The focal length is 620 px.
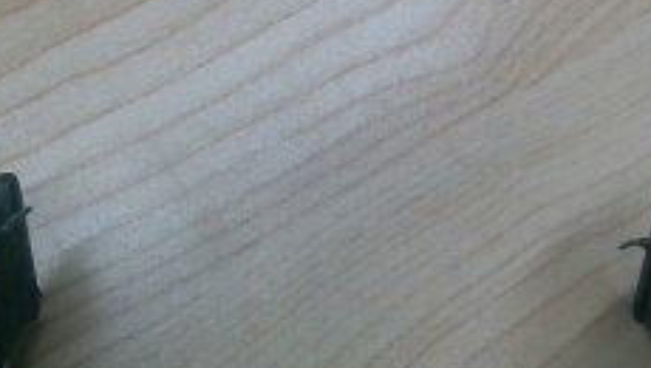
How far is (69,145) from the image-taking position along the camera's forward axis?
10.4 centimetres

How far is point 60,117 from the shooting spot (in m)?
0.106

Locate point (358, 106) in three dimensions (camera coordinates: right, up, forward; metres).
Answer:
(0.006, 0.014, 0.111)

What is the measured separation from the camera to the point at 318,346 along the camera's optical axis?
9.3cm

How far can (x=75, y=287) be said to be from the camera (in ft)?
0.308

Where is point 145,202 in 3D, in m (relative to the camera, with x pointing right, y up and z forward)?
(-0.030, -0.003, 0.101)

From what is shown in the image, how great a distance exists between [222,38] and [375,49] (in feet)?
0.094

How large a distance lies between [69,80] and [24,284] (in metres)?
0.045

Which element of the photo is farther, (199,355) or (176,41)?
(176,41)

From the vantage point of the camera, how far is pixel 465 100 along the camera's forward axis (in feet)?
0.371

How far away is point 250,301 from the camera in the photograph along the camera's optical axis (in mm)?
95

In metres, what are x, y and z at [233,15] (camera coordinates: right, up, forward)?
(-0.018, 0.032, 0.118)

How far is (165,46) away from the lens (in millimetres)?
114

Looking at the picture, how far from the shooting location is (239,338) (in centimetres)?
9.3

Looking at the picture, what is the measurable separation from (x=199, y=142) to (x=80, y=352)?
3.9 centimetres

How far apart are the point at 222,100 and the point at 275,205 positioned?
0.074ft

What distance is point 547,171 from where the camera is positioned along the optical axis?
0.355 feet

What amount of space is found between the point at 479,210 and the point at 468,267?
0.010 metres

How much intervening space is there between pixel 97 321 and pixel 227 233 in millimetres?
24
